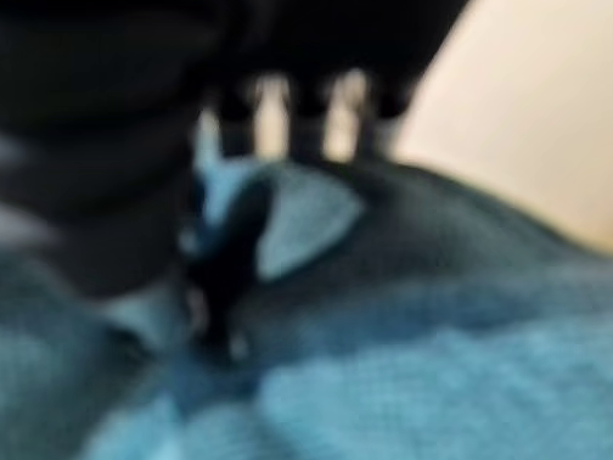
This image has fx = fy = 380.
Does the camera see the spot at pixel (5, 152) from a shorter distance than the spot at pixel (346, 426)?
yep
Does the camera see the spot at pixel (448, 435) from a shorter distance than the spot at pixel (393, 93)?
yep
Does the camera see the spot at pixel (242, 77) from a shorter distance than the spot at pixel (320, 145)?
yep
